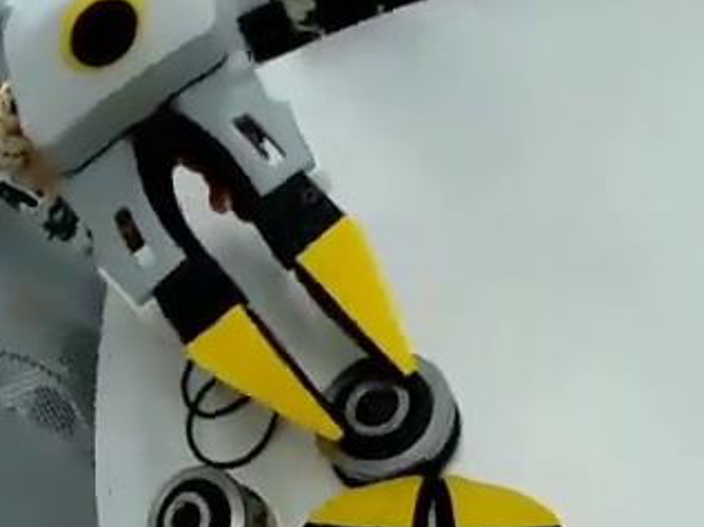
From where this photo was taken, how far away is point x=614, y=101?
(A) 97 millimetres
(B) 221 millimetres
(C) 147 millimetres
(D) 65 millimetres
B
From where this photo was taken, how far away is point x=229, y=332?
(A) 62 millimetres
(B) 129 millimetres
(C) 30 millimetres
B
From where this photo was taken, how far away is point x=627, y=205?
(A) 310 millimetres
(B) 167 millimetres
B
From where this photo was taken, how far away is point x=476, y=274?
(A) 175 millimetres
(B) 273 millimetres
A
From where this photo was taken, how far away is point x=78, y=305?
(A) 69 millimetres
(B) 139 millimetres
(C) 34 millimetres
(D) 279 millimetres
D
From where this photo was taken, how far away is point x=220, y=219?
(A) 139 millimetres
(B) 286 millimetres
B
